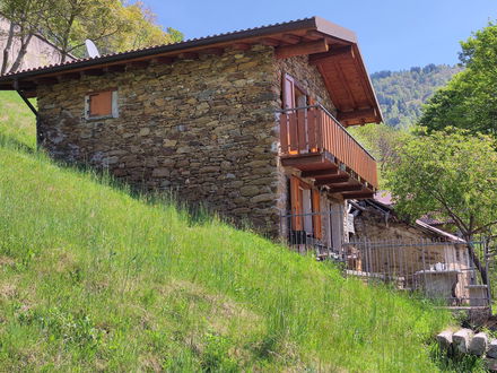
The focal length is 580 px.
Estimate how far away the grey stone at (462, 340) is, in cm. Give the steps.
Opposite edges: (462, 328), (462, 352)
Actual size ≈ 33.5 cm
Size in the image = 352 - 328 = 24 px
Distance = focal length · actual size / size in the image = 580 · 33.5 / 24 = 809.6 cm
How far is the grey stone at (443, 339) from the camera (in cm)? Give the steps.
Opposite edges: (446, 329), (446, 349)
Actual size ≈ 26.9 cm
Size in the image = 349 - 329 = 20 px
Distance = focal length · actual size / size in the image = 580 · 26.9 / 20 = 780.1 cm
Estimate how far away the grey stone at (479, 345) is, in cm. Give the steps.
Opposite edges: (479, 332), (479, 355)
Actual size ≈ 31.9 cm
Size in the image = 355 - 332 = 23 px
Distance = focal length · actual size / size in the image = 580 · 31.9 / 23 = 804.4 cm
